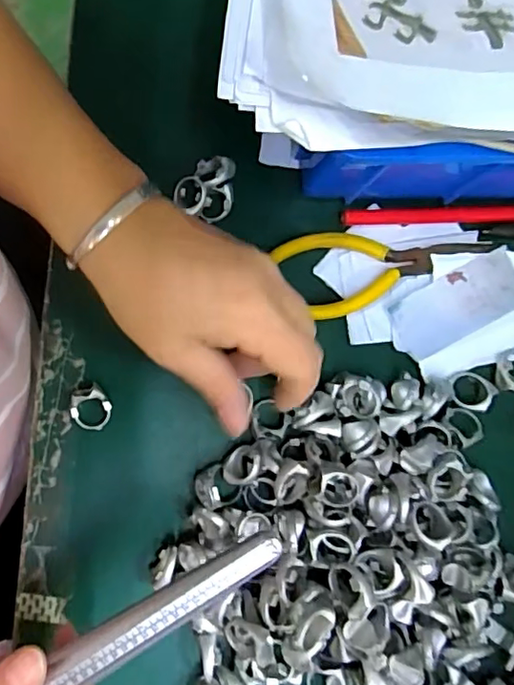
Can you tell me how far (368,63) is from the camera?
217 mm

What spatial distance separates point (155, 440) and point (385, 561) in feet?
0.411

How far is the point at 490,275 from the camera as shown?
33.8 cm

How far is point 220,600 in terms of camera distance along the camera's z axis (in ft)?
0.955

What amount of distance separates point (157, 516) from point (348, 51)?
23.7cm

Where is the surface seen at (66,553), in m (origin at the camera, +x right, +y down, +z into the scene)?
(-0.105, 0.111, 0.293)

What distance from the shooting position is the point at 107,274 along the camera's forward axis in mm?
236

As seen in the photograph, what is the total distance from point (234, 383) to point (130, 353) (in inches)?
2.83

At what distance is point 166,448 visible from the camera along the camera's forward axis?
303mm

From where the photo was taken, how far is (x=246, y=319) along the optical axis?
23.8 centimetres

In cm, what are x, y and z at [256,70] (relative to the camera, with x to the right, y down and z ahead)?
(-0.3, -11.2, 22.5)

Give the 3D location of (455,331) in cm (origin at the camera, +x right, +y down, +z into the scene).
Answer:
(10.0, -0.9, 33.3)

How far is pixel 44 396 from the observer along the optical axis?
296mm

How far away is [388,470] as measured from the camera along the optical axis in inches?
12.17

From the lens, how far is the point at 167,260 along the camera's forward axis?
230 mm
